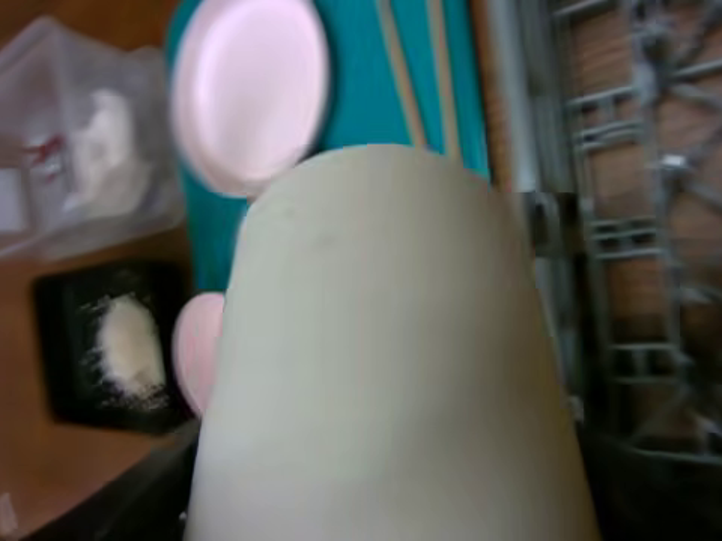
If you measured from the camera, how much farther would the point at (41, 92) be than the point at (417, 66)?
9.2 inches
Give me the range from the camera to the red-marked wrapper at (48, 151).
22.2 inches
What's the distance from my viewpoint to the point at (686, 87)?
9.6 inches
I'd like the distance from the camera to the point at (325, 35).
15.0 inches
